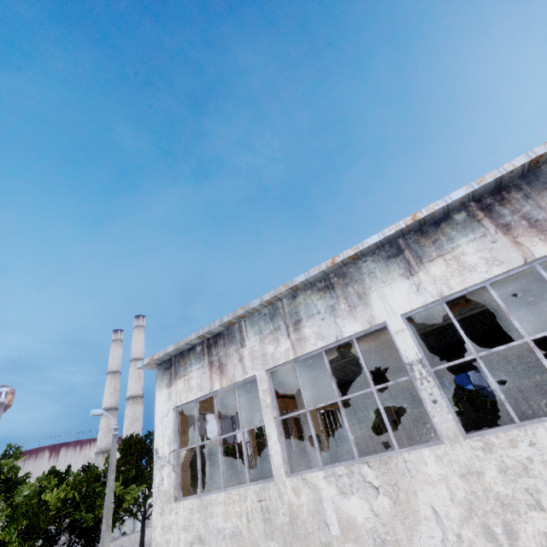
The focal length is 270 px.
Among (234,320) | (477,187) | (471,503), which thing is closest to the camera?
(471,503)

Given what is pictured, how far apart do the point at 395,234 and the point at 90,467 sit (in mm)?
26324

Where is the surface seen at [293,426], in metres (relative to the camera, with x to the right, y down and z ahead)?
(1.20, 9.15, 16.31)

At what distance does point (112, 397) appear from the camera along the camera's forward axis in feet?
156

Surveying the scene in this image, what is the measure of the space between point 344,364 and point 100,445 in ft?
149

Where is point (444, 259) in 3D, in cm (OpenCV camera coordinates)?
(406, -33, 648)

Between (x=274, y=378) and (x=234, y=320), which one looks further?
(x=274, y=378)

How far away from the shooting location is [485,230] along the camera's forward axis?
20.4ft

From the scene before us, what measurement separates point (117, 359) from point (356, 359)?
4919 cm

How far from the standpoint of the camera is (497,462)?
15.8ft

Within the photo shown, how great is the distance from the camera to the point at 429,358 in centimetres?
2147

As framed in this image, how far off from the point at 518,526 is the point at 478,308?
530cm

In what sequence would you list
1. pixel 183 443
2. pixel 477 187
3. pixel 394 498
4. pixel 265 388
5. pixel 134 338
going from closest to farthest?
pixel 394 498
pixel 477 187
pixel 265 388
pixel 183 443
pixel 134 338

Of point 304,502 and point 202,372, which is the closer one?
point 304,502

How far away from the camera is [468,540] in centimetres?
467

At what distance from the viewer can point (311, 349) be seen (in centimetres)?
755

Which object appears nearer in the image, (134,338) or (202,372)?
(202,372)

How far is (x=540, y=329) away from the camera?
18.5 metres

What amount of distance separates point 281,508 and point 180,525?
11.6ft

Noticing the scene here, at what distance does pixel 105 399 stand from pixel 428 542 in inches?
2187

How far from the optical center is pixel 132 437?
79.9ft

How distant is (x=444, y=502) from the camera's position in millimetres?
4996

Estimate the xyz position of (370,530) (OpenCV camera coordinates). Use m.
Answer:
(1.93, 5.11, 5.45)
